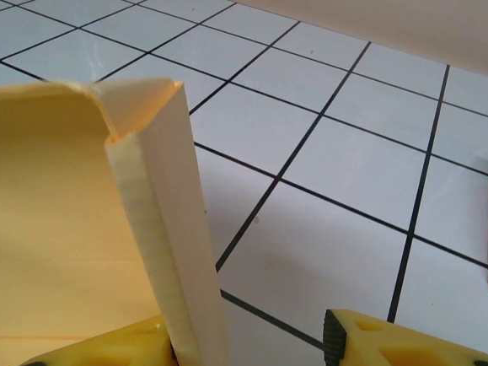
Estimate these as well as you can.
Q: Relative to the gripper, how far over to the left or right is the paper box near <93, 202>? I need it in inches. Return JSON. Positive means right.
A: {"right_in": -2.2}
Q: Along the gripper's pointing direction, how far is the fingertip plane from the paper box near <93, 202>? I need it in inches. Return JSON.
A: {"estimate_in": 1.4}
